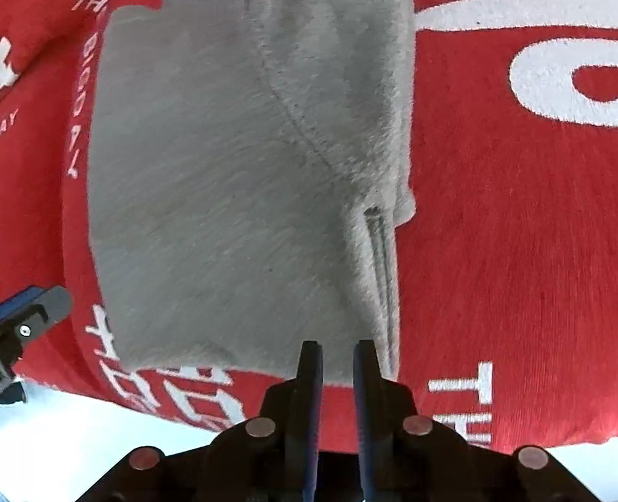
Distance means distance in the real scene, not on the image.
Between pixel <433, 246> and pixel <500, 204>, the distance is 1.6 in.
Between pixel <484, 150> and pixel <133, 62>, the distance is 9.2 in.
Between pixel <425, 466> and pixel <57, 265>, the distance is 17.5 in.
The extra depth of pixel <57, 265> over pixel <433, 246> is 7.4 in.
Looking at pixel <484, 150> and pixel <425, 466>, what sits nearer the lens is pixel <425, 466>.
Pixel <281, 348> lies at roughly 7.6 in from the camera.
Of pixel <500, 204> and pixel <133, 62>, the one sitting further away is pixel <133, 62>.
